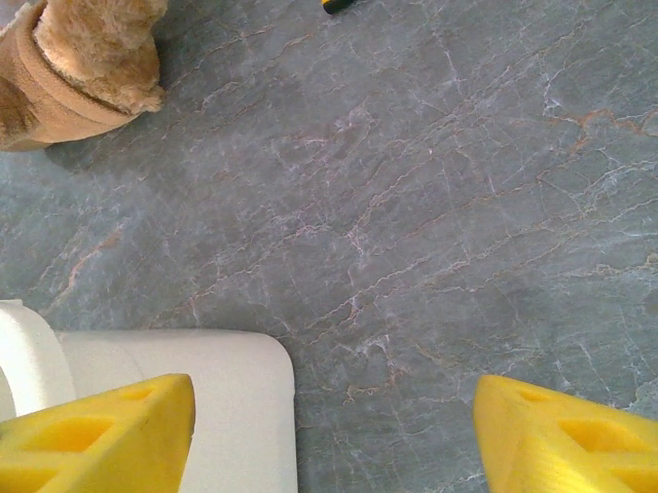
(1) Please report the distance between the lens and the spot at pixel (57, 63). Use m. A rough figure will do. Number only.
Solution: 0.29
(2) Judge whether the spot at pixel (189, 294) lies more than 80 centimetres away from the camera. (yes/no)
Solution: no
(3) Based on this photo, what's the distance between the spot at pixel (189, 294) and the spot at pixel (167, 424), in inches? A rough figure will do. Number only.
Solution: 10
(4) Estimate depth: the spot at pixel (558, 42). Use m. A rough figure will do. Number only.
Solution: 0.23
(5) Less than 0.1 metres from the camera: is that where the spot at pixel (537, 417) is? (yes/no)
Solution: yes
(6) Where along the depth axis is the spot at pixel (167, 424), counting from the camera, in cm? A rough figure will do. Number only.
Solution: 8
